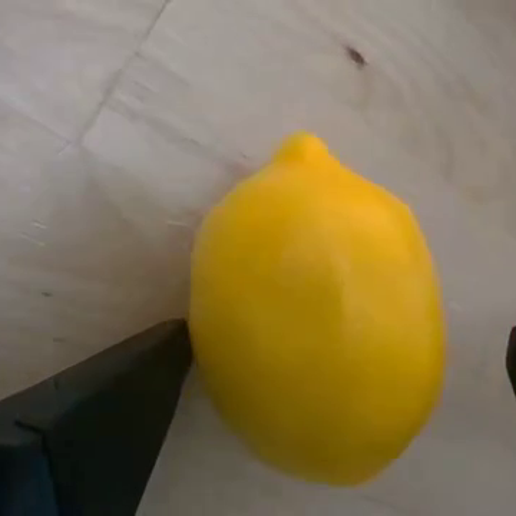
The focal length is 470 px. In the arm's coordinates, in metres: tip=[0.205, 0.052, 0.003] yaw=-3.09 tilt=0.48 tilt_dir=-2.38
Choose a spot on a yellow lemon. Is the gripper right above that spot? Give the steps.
Yellow lemon: at (320, 310)
Spot straight below the gripper: (352, 338)
Gap right in the image: about -0.016 m
Gap up in the image: about 0.011 m
Image right, in the arm's axes = (cos(yaw), sin(yaw)) = (cos(-3.09), sin(-3.09)) = (-0.999, -0.052)
Image up, in the arm's axes = (-sin(yaw), cos(yaw)) = (0.052, -0.999)
Move = gap right * image right + gap up * image up = -0.016 * (-0.999, -0.052) + 0.011 * (0.052, -0.999) = (0.017, -0.010) m
Goal = tip + move = (0.205, 0.052) + (0.017, -0.010) = (0.222, 0.042) m
Distance to move = sqrt(0.017^2 + (-0.010)^2) = 0.01972 m
Lined up (within 0.02 m)? 0.01972 < 0.02, so yes
